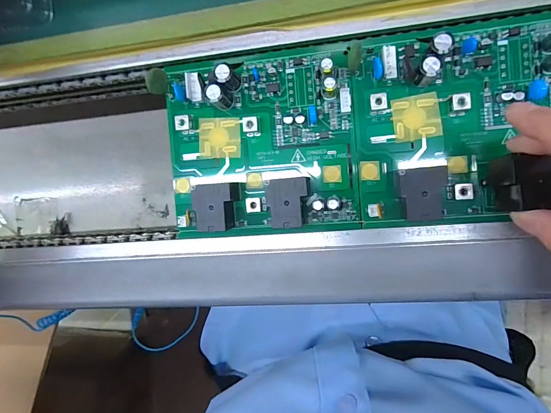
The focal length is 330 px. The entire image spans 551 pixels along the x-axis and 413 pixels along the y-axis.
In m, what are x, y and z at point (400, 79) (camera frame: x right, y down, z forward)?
(0.080, -0.082, 0.205)

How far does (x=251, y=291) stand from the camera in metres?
0.22

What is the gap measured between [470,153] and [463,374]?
180 mm

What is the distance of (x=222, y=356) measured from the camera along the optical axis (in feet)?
1.26

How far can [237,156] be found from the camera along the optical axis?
0.753ft

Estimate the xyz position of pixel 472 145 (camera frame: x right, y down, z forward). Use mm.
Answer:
(123, -38, 199)

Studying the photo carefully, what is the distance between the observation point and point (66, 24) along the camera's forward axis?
0.800ft

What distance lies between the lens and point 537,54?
189mm

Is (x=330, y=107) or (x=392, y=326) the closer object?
(x=330, y=107)

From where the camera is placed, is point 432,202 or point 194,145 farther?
point 194,145

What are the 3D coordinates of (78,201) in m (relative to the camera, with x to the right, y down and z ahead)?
(-0.223, -0.007, 0.376)

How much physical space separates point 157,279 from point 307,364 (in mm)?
118

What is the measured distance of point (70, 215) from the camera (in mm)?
378

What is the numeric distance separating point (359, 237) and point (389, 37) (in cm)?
13.1

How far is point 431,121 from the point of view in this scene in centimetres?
20.3

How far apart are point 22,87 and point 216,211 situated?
0.640ft

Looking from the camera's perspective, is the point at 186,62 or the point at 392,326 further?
the point at 392,326

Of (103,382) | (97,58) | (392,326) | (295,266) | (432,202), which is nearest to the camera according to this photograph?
(432,202)

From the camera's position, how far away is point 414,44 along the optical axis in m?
0.20

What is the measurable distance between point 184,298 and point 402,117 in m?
0.19

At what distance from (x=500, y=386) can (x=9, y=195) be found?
0.53m

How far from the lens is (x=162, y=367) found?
50.9cm

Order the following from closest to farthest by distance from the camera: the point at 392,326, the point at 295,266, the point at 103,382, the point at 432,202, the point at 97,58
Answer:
the point at 432,202, the point at 295,266, the point at 97,58, the point at 392,326, the point at 103,382
